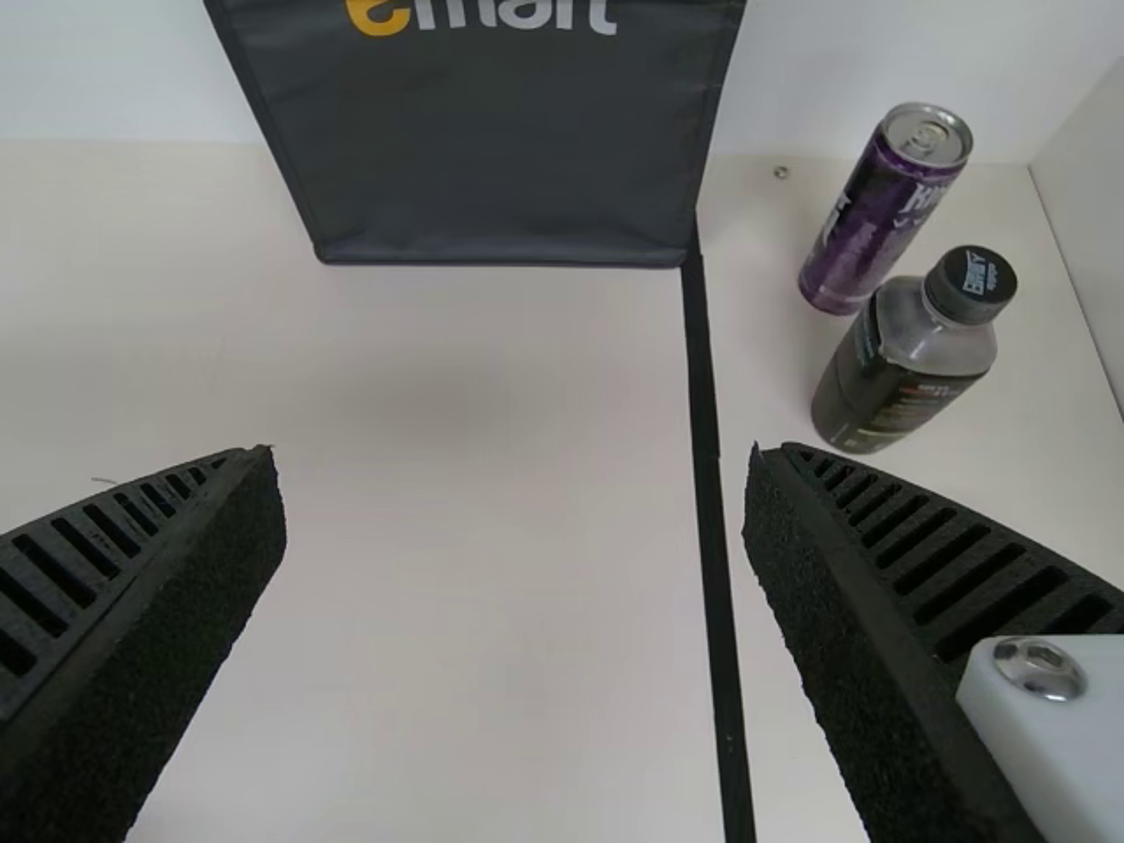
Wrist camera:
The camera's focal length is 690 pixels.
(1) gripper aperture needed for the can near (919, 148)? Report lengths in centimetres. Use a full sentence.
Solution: The width across the can near (919, 148) works out to 5.5 cm.
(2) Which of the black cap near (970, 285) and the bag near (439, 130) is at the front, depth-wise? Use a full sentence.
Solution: Looking at the black cap near (970, 285) and the bag near (439, 130), what sits nearer the lens is the black cap.
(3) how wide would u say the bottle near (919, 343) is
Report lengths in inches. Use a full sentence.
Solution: The bottle near (919, 343) has a width of 3.0 in.
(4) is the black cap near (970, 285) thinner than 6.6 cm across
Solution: Yes
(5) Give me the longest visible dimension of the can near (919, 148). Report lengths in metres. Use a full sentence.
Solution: From one end to the other, the can near (919, 148) is roughly 0.156 m.
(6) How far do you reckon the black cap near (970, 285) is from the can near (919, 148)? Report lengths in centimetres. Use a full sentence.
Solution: The 3D distance between the black cap near (970, 285) and the can near (919, 148) comes to 11.2 cm.
